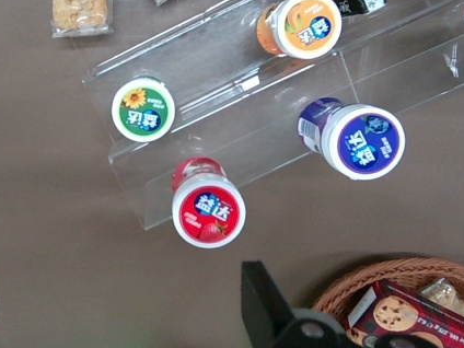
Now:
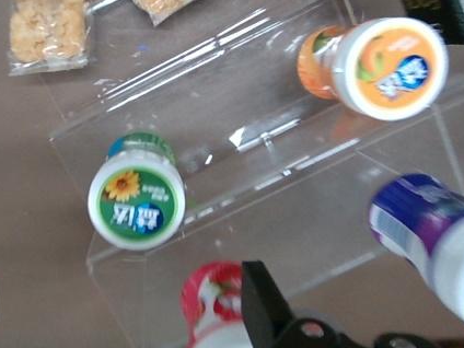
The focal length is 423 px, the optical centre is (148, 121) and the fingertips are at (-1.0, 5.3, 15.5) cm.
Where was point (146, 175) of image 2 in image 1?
[149, 91]
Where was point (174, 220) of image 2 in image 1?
[167, 122]
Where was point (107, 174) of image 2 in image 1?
[124, 91]
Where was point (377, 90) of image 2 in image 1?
[297, 38]
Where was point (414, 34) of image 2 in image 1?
[320, 3]
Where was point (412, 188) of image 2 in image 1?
[321, 104]
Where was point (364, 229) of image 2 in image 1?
[295, 136]
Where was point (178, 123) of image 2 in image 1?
[173, 70]
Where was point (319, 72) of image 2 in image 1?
[267, 32]
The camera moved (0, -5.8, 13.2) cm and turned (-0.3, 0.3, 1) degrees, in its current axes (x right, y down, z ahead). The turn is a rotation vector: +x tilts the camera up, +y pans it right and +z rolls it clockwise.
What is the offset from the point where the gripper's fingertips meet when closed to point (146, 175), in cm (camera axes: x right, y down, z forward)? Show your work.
Match in image 1: (149, 91)
Lens distortion: small
With the camera's turn undone = (149, 91) rotated by (0.3, -0.3, -1) degrees = (146, 89)
Parallax in y = 89 - 175 = -86 px
Pixels from centre = 89 - 121 = -32 px
Depth = (focal length * move down - pixels from centre * move ahead) / parallax = (423 * (-5.8) - (-32) * 13.2) / (-86) = (-2453.4 - (-422.4)) / (-86) = -2031 / (-86) = 23.6 cm
Right of the camera = (x - centre x) * depth / focal length = (146 - 148) * 23.6 / 423 = -0.1 cm
Down from the camera = (y - centre y) * depth / focal length = (175 - 121) * 23.6 / 423 = 3.0 cm
From the fingertips = (right, down, depth) - fingertips = (-0.1, 3.0, 23.6) - (-1.0, 5.3, 15.5) = (0.9, -2.3, 8.1) cm
Between the fingers? no
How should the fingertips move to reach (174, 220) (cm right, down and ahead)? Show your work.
Match in image 1: (167, 122)
Lens distortion: small
With the camera's turn undone = (167, 122) rotated by (0.3, -0.3, -1) degrees = (165, 119)
Parallax in y = 119 - 220 = -101 px
Pixels from centre = 119 - 121 = -2 px
Depth = (focal length * move down - pixels from centre * move ahead) / parallax = (423 * (-5.8) - (-2) * 13.2) / (-101) = (-2453.4 - (-26.4)) / (-101) = -2427 / (-101) = 24.0 cm
Right of the camera = (x - centre x) * depth / focal length = (174 - 148) * 24.0 / 423 = 1.5 cm
Down from the camera = (y - centre y) * depth / focal length = (220 - 121) * 24.0 / 423 = 5.6 cm
From the fingertips = (right, down, depth) - fingertips = (1.5, 5.6, 24.0) - (-1.0, 5.3, 15.5) = (2.5, 0.3, 8.5) cm
Between the fingers? no
